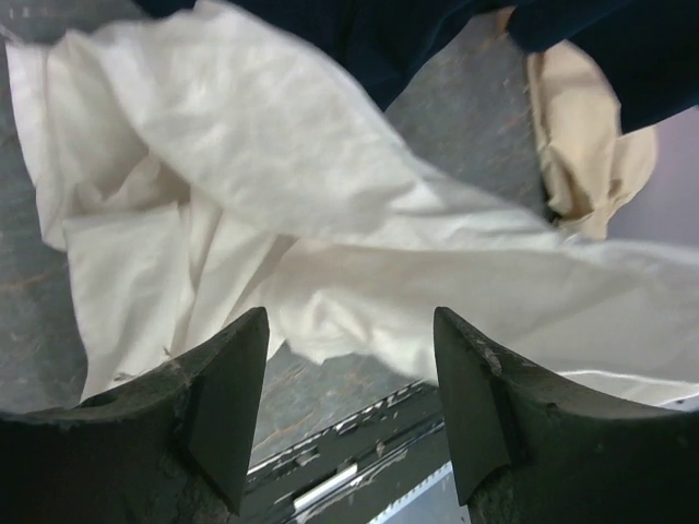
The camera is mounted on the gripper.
### From this vantage point, how far off is the spot at pixel [229, 381]?
A. 5 cm
B. 10 cm
C. 2 cm
D. 22 cm
B. 10 cm

### Out of the spot at pixel [342, 23] and the spot at pixel [367, 381], which is closer in?
A. the spot at pixel [367, 381]
B. the spot at pixel [342, 23]
B. the spot at pixel [342, 23]

### How much further from the camera does the spot at pixel [326, 499] appear to be than the spot at pixel [613, 60]?
A. 5 cm
B. 16 cm
C. 8 cm
D. 11 cm
C. 8 cm

### Of the spot at pixel [6, 318] and the spot at pixel [652, 52], which has the smaller depth?
A. the spot at pixel [652, 52]
B. the spot at pixel [6, 318]
B. the spot at pixel [6, 318]

### If you measured straight from the spot at pixel [367, 381] to the spot at pixel [613, 60] with a ruler, what would you get?
A. 101 cm
B. 70 cm
C. 34 cm
D. 49 cm
C. 34 cm

### The spot at pixel [229, 381] is how far from the spot at pixel [652, 52]?
A. 34 cm
B. 59 cm
A. 34 cm

